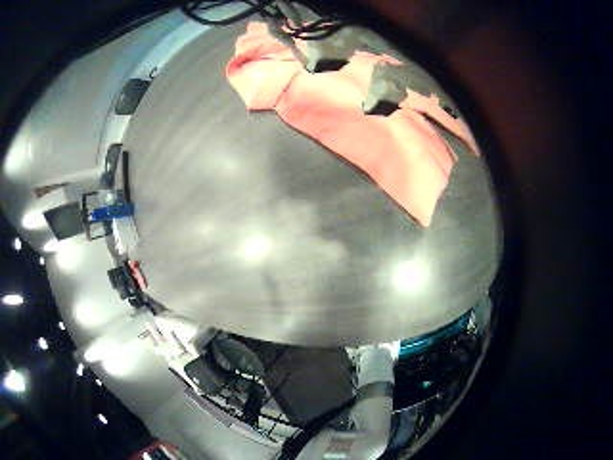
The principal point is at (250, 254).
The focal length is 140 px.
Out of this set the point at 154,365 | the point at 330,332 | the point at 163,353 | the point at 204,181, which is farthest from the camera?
the point at 154,365

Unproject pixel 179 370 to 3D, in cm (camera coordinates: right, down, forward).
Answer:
(-94.9, 157.0, 147.0)

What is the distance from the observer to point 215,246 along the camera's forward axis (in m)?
0.333

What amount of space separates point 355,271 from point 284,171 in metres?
0.190

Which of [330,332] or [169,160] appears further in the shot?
[169,160]

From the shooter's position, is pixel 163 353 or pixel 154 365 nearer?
pixel 163 353

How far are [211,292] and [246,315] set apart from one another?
121 millimetres

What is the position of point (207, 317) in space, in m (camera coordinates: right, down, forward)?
(-0.143, 0.214, 0.459)

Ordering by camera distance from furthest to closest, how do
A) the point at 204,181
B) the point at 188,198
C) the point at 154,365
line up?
1. the point at 154,365
2. the point at 188,198
3. the point at 204,181

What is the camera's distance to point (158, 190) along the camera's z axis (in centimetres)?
41.8

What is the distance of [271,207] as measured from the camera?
0.766 feet

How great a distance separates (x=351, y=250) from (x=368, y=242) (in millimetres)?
28

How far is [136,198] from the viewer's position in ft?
1.819

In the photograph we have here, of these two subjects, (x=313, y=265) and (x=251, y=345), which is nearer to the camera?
(x=313, y=265)

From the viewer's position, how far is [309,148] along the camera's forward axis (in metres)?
0.170

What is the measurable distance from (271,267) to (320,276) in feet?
0.300

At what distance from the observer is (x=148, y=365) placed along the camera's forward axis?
2.519 m

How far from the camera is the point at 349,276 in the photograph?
0.194 m

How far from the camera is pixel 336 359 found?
3.592 ft

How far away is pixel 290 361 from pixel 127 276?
13.297 feet

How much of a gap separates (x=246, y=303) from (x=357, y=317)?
23.8cm

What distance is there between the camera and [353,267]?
0.616 feet

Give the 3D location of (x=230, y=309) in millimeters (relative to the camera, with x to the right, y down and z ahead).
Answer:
(-50, 149, 374)
